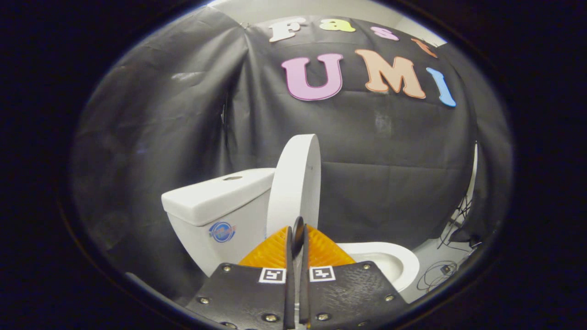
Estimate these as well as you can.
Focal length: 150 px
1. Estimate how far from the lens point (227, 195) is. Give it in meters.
0.216
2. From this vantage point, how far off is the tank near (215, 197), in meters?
0.193
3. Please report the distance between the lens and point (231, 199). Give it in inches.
8.8
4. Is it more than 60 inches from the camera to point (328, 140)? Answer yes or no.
no
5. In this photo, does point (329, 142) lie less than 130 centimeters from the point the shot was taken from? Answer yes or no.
yes
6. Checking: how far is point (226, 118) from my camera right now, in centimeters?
62.9
